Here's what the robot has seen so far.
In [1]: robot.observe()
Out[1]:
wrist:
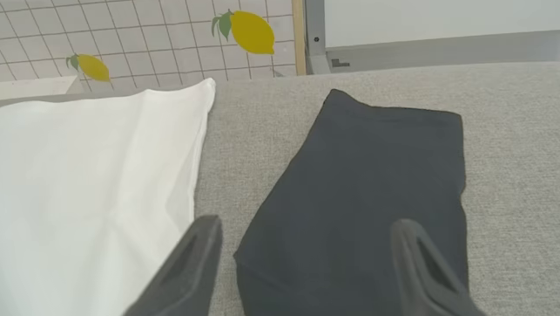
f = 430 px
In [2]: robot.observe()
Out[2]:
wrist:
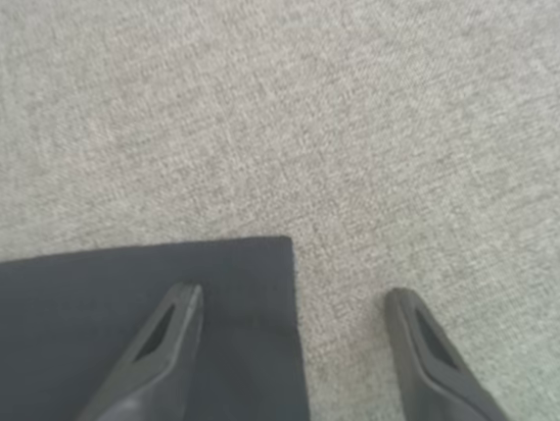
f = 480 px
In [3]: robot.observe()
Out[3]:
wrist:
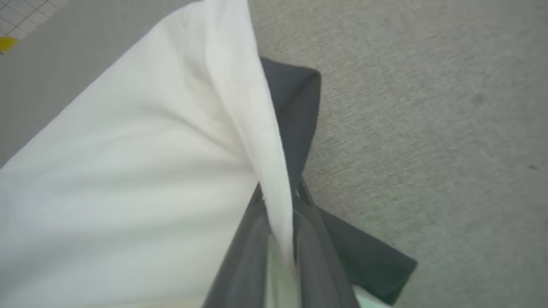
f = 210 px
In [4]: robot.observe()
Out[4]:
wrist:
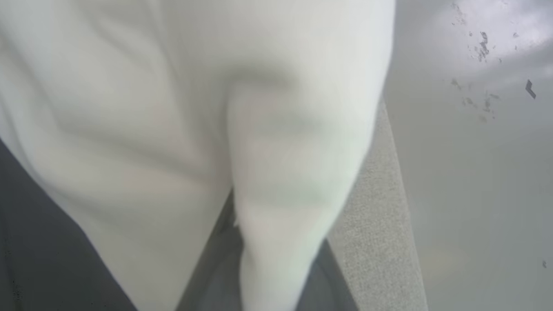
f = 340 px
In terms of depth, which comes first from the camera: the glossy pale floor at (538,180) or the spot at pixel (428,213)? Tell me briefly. The nearer one is the spot at pixel (428,213).
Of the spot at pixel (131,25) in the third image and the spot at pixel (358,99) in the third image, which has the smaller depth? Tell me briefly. The spot at pixel (358,99) in the third image is closer.
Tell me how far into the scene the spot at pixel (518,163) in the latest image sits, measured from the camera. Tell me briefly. 86.0 centimeters or so.
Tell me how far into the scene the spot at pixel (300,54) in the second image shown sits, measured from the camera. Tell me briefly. Close to 14.1 centimeters.
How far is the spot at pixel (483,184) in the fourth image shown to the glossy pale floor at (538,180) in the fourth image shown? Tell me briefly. I get 21.3 centimeters.
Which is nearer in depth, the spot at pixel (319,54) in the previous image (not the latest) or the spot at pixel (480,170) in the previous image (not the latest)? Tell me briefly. The spot at pixel (480,170) in the previous image (not the latest), it seems.
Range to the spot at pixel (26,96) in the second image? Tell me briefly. Looks like 14.5 centimeters.
